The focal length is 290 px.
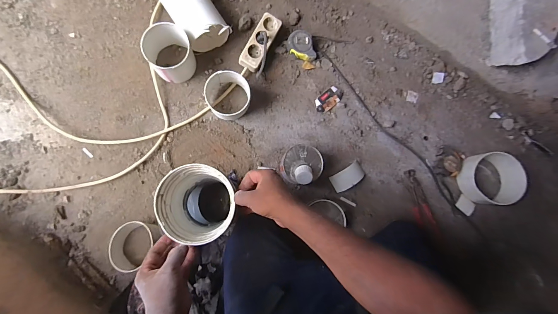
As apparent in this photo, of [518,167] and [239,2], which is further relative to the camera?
[239,2]

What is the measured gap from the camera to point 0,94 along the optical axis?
786mm

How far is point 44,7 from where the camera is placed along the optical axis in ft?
2.697

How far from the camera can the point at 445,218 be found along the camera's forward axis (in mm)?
837

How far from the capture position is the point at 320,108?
0.840 metres

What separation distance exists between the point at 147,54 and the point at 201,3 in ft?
0.615

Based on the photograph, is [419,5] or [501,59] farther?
[419,5]

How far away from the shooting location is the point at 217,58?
84.0 centimetres

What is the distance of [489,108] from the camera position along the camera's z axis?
91.0 cm

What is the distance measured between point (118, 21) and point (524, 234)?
53.24 inches

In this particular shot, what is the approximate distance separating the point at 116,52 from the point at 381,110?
0.778 m

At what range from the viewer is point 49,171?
775mm

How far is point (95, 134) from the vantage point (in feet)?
2.618

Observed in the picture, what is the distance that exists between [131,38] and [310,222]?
0.749 m

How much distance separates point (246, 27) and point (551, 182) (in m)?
1.053

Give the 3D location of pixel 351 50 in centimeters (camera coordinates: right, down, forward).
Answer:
(22.2, -32.6, 89.6)

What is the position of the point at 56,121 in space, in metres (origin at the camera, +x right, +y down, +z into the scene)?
(-0.600, -0.094, 0.790)

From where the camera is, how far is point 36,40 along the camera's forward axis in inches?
31.83

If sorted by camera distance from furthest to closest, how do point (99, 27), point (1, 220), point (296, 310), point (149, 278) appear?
1. point (99, 27)
2. point (1, 220)
3. point (296, 310)
4. point (149, 278)

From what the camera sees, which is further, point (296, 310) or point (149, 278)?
point (296, 310)

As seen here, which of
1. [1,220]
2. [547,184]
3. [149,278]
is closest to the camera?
[149,278]

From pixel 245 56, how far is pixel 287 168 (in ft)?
1.073

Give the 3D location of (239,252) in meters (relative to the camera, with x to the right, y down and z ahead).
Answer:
(-0.085, 0.206, 0.629)
